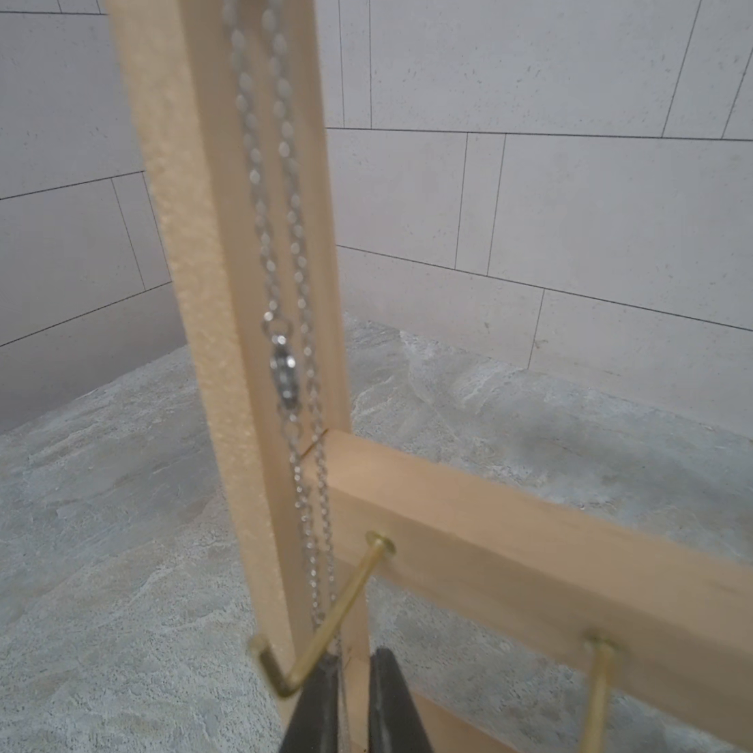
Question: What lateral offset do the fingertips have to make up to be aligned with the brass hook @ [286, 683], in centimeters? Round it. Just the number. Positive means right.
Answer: -1

